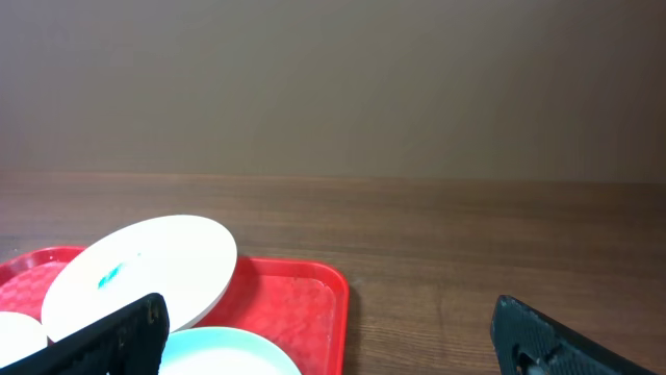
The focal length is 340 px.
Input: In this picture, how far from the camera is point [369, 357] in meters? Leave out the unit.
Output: 0.291
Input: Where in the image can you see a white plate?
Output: [157, 272]
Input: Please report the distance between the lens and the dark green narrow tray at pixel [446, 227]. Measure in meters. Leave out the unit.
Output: Dark green narrow tray not found.
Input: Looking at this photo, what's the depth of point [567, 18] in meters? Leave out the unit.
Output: 0.473
